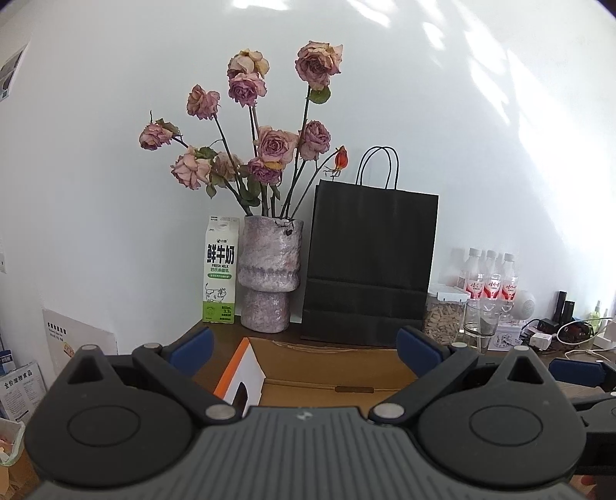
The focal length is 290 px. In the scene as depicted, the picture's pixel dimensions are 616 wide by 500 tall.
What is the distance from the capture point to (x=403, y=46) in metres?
0.611

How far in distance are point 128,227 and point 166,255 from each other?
6.03 inches

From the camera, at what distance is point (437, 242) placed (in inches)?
26.27

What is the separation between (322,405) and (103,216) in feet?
2.590

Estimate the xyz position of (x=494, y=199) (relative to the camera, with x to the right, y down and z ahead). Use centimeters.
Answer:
(51.2, -15.7, 64.5)

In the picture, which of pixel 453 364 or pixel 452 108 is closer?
pixel 453 364

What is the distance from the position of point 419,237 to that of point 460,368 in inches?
20.33

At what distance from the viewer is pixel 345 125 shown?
2.122ft

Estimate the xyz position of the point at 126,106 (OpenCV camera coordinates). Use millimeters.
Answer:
(-549, -461, 664)

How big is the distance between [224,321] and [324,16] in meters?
0.868

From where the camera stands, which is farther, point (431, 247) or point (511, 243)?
point (511, 243)

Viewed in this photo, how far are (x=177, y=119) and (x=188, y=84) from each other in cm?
10.9

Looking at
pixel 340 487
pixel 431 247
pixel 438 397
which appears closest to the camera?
pixel 340 487

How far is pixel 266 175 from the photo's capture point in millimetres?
483

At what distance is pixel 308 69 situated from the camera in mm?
365

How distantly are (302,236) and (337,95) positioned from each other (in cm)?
36.8

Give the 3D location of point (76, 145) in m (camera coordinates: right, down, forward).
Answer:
(-0.774, -0.378, 0.683)

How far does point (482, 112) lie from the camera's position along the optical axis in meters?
0.620

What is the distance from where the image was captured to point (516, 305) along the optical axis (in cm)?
62.3

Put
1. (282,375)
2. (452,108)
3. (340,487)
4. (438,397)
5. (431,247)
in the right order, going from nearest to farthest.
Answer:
(340,487)
(438,397)
(282,375)
(431,247)
(452,108)

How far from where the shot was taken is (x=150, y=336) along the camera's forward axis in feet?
2.408

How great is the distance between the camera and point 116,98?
0.661 metres

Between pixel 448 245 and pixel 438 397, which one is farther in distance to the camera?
pixel 448 245
